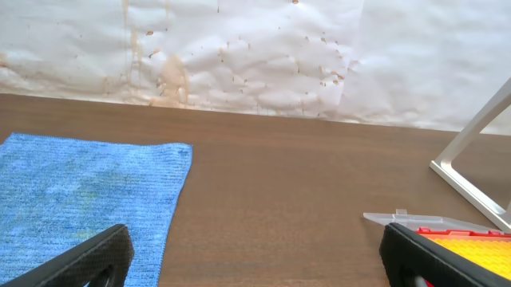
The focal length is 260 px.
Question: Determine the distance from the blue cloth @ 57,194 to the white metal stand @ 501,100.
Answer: That's roughly 0.623 m.

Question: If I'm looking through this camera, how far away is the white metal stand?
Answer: Maybe 0.371 m.

